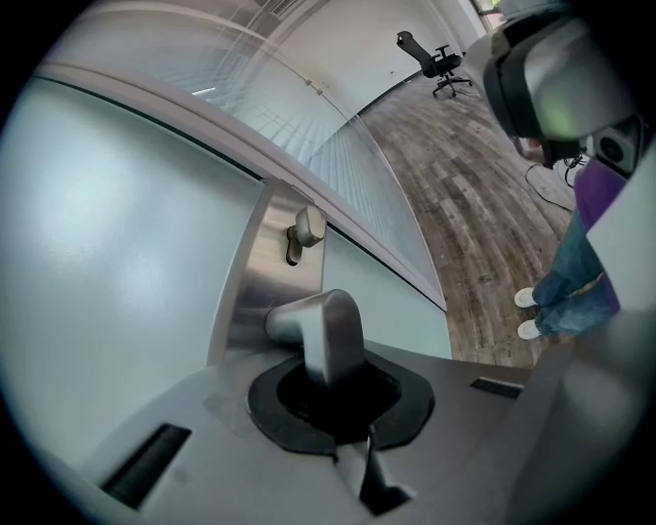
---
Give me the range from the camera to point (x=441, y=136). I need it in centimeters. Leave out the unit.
109.7

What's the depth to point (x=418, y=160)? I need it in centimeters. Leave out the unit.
118.0

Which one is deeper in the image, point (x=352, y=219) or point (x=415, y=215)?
point (x=415, y=215)

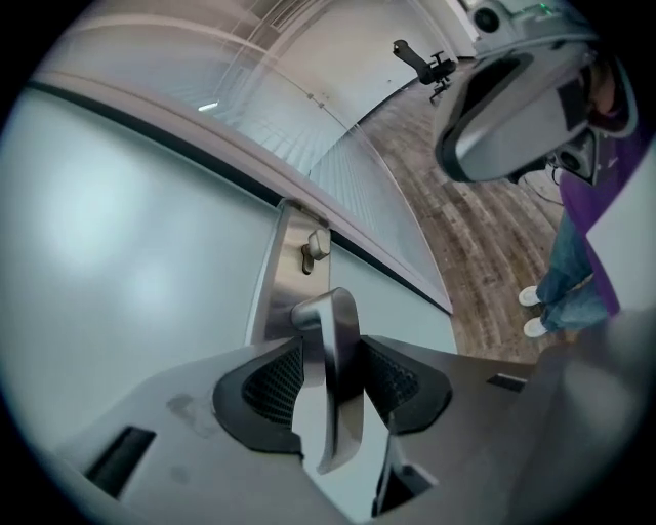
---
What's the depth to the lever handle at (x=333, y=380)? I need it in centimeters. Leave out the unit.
7.5

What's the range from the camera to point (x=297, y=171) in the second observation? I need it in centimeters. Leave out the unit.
18.8

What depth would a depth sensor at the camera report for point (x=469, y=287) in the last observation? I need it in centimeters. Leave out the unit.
66.6

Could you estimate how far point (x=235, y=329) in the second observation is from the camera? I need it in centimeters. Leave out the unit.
9.5

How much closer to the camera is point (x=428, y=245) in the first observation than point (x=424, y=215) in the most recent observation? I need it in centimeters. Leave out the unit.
14.1

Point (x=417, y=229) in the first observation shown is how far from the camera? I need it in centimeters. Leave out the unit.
93.3

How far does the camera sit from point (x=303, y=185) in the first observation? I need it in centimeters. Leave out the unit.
15.7

